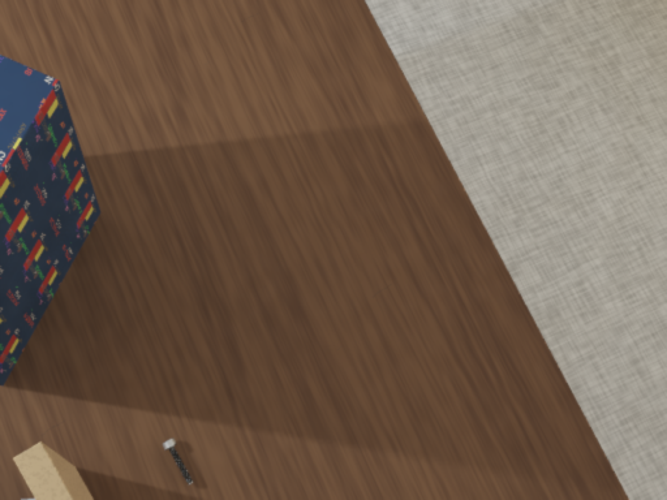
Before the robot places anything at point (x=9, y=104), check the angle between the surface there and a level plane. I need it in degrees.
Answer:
0
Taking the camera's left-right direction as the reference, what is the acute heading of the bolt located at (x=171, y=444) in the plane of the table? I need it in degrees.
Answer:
59
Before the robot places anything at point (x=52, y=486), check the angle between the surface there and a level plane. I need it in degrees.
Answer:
0
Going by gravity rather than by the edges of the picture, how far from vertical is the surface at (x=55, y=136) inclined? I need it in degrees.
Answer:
0
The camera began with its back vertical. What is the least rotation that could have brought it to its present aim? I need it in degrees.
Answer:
69
